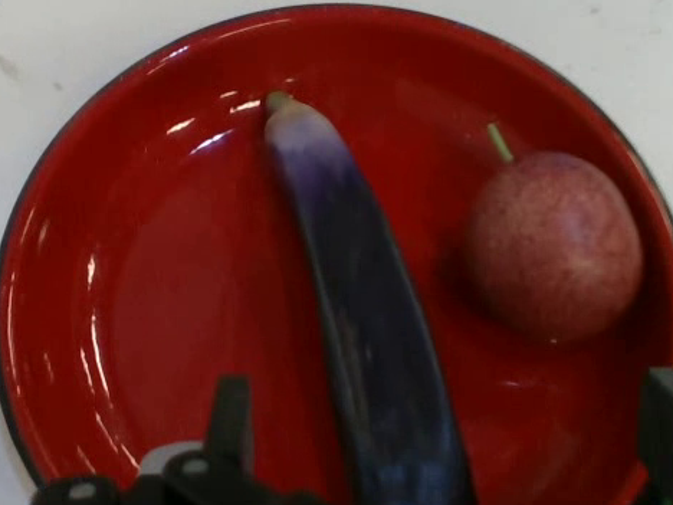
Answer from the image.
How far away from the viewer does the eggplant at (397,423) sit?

The distance from the camera to the eggplant at (397,423) is 27.7 cm.

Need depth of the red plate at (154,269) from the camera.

Measured from the camera, the red plate at (154,269) is 34.8 cm away.

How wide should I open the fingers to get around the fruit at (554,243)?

The fruit at (554,243) has a width of 5.8 cm.

